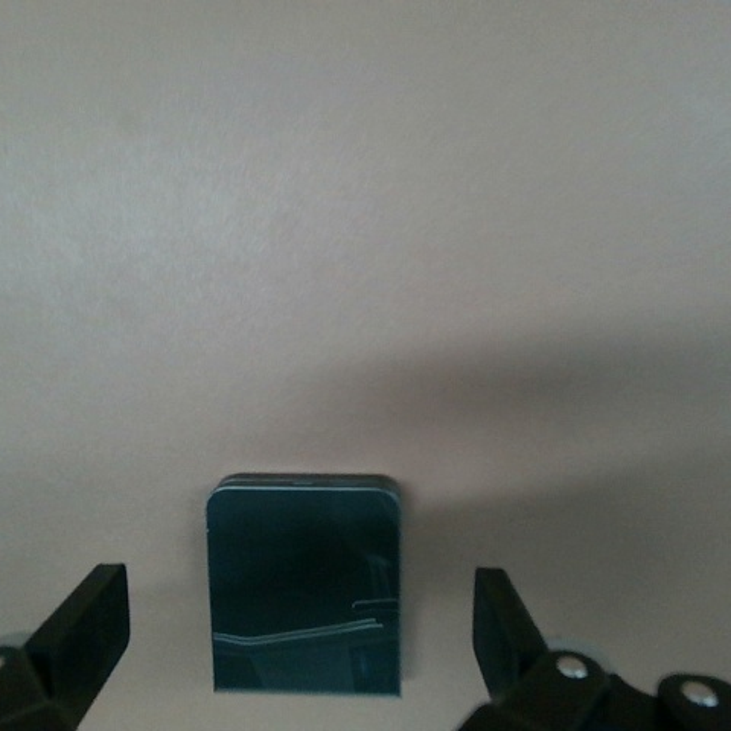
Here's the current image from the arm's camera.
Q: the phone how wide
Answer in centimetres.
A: about 6.9 cm
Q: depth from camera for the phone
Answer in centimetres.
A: about 21.6 cm
